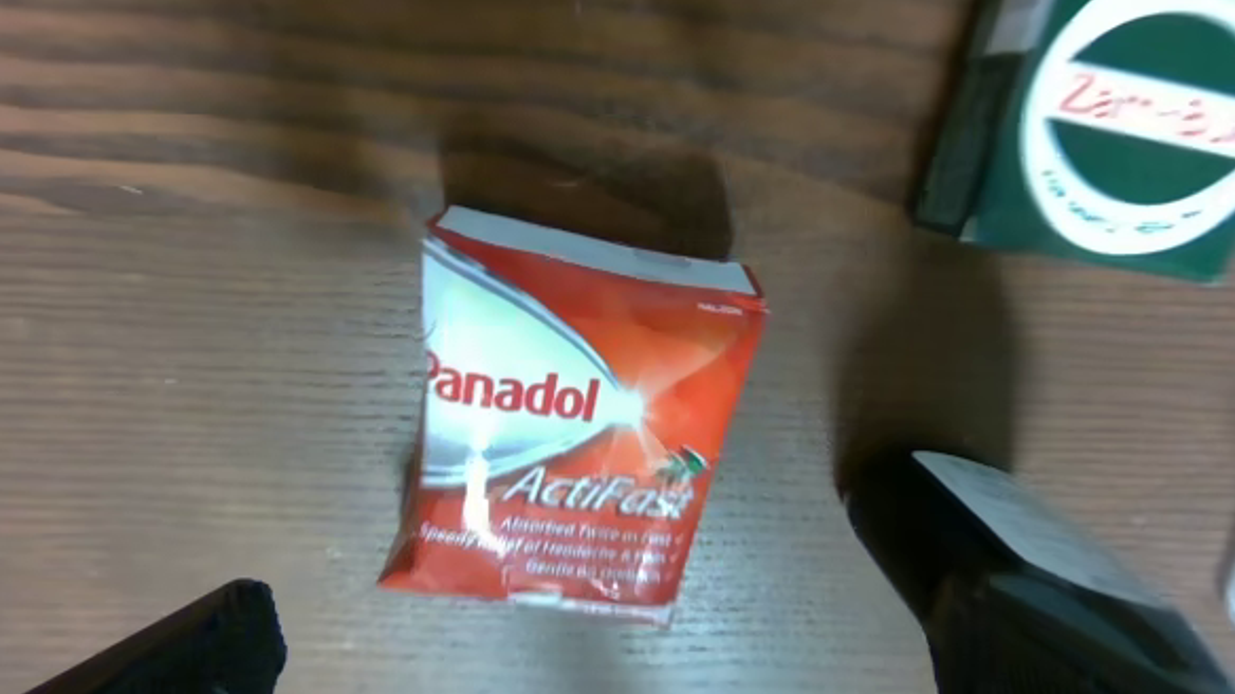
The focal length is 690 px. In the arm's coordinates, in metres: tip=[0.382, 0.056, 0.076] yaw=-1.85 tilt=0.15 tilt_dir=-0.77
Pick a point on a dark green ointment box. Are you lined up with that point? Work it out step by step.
Dark green ointment box: at (1098, 157)
Spot straight below the gripper: (568, 461)
Offset right in the image ≈ 0.106 m
Offset up in the image ≈ 0.061 m
Image right, in the arm's axes = (cos(yaw), sin(yaw)) = (cos(-1.85), sin(-1.85)) = (-0.276, -0.961)
Image up, in the arm's axes = (-sin(yaw), cos(yaw)) = (0.961, -0.276)
Move = offset right × image right + offset up × image up = 0.106 × (-0.276, -0.961) + 0.061 × (0.961, -0.276) = (0.029, -0.119) m
Target = tip + move = (0.382, 0.056) + (0.029, -0.119) = (0.411, -0.063) m
Distance to move = √(0.029² + (-0.119)²) = 0.122 m
Lined up (within 0.02 m)? 0.122 ≥ 0.02, so no
